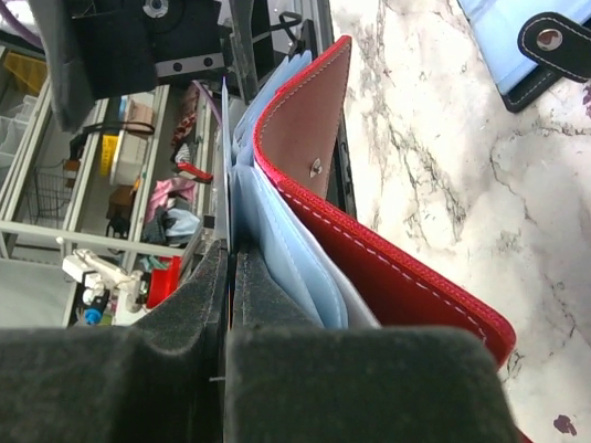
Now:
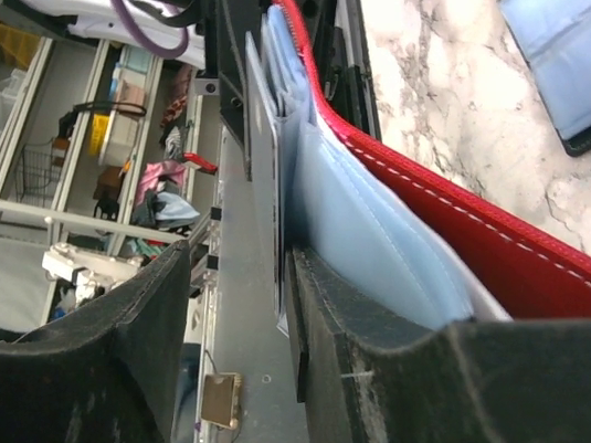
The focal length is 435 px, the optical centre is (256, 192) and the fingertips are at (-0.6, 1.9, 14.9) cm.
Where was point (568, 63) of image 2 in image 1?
[504, 13]
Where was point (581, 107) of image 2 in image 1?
[517, 57]
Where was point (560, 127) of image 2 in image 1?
[499, 82]
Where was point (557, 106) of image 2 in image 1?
[496, 61]
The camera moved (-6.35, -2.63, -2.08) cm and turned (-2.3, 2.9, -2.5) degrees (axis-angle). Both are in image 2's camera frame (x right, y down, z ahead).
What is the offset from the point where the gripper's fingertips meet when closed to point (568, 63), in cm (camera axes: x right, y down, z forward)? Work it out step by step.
Match in image 1: (504, 13)
Lens distortion: small
Corrected for the turn = (504, 13) rotated by (2.3, -2.9, 2.5) degrees = (487, 8)
Shift in x = 487 − 568 = -81 px
Pixels from centre = 487 − 256 = 231 px
Depth = (focal length × move right − pixels from centre × move ahead) / shift = (435 × (-6.35) − 231 × (-2.08)) / (-81) = (-2762.25 − (-480.48)) / (-81) = -2281.77 / (-81) = 28.2 cm
Right of the camera ≈ 20.6 cm
Down from the camera ≈ -8.4 cm
Offset = (right, down, depth) − fingertips = (20.6, -8.4, 28.2) − (-0.6, 1.9, 14.9) = (21.2, -10.3, 13.3) cm
If I closed now, would that point be between the fingertips? no
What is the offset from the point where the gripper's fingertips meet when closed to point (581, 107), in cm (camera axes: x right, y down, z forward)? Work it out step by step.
Match in image 1: (517, 57)
Lens distortion: small
Corrected for the turn = (517, 57) rotated by (2.3, -2.9, 2.5) degrees = (497, 53)
Shift in x = 497 − 581 = -84 px
Pixels from centre = 497 − 256 = 241 px
Depth = (focal length × move right − pixels from centre × move ahead) / shift = (435 × (-6.35) − 241 × (-2.08)) / (-84) = (-2762.25 − (-501.28)) / (-84) = -2260.97 / (-84) = 26.9 cm
Right of the camera ≈ 20.4 cm
Down from the camera ≈ -5.3 cm
Offset = (right, down, depth) − fingertips = (20.4, -5.3, 26.9) − (-0.6, 1.9, 14.9) = (21.0, -7.2, 12.0) cm
If I closed now, would that point be between the fingertips? no
